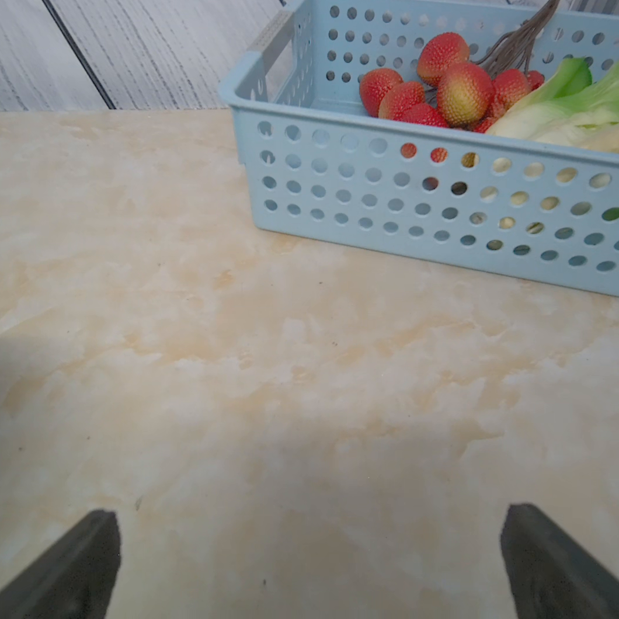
**The light blue basket at (538, 209) — how far ahead of the fingertips along the approach axis in inches? No need to be exact. Reply in plain English.**
I'd say 5 inches.

**How do I reposition the tool tip sideways and up or down so it's aimed at the light blue basket at (538, 209) in inches? No need to be exact. Reply in plain English.**
Move 5 inches to the right and 1 inch up to align with the light blue basket at (538, 209).

